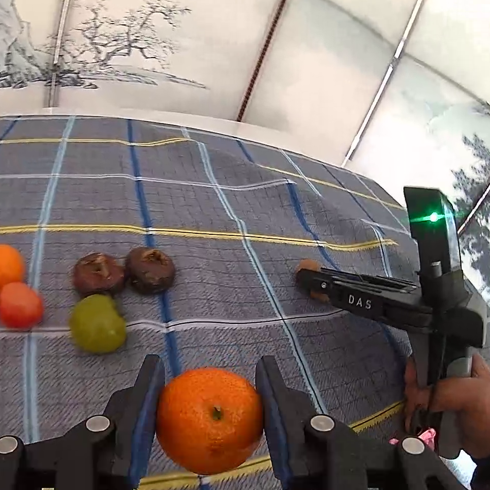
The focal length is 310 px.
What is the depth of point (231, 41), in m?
0.594
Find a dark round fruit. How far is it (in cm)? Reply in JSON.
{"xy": [149, 268], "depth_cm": 23.4}
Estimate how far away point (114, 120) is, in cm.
47.9
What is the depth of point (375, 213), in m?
0.530
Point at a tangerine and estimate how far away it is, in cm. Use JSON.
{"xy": [208, 412], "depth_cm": 8.7}
